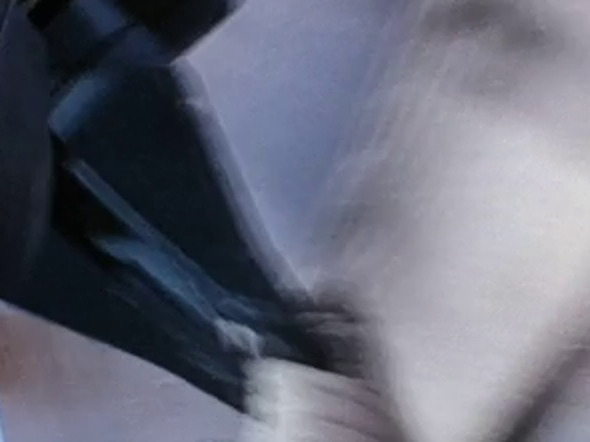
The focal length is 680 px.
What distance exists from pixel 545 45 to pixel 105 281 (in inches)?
4.19

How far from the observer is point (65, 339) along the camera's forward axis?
0.288 m

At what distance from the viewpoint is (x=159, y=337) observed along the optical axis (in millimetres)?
123

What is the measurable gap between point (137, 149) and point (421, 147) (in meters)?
0.077

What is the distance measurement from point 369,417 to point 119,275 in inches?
2.19

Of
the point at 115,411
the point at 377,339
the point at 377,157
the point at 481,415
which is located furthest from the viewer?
the point at 115,411

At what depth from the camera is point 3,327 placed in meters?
0.362

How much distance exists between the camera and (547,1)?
14.6 centimetres

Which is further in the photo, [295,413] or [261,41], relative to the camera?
[261,41]

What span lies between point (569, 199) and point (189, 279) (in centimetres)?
7.5

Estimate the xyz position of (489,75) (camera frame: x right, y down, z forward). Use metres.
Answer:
(0.045, -0.035, 0.153)

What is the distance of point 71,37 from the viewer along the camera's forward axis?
0.345 feet

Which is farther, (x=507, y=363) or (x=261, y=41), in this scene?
(x=261, y=41)

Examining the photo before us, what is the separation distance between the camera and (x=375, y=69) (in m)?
0.189

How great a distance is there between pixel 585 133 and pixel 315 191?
3.20 inches

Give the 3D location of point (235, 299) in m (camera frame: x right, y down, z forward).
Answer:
(-0.011, 0.014, 0.123)

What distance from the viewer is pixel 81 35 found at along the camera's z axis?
0.105 metres

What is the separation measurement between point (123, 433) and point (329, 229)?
111 millimetres

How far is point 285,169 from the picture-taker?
8.02 inches

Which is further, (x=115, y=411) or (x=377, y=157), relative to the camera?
(x=115, y=411)

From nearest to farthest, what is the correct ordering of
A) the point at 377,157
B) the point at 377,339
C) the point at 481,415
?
the point at 481,415 < the point at 377,339 < the point at 377,157

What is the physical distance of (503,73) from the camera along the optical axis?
0.151m

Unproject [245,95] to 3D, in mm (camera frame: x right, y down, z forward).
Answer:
(-18, -44, 236)
